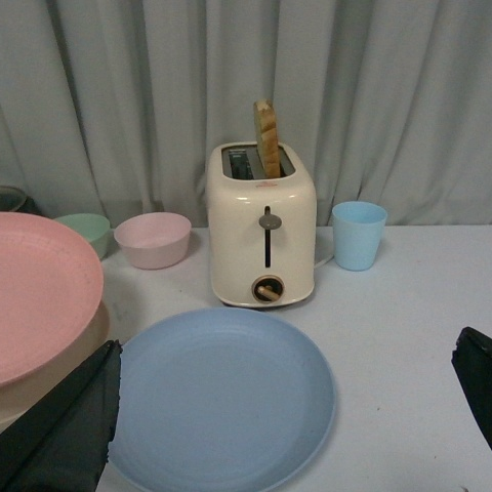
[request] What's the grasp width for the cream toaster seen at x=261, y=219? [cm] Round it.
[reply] 12
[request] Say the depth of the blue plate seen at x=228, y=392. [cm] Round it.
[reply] 41
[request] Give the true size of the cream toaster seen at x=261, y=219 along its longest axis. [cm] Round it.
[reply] 19
